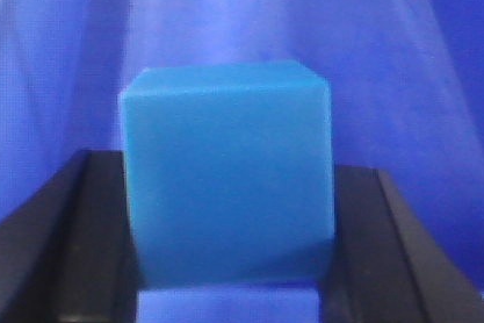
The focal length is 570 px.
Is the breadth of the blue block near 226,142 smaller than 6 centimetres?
Yes
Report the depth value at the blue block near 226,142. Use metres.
I'd estimate 0.093 metres.
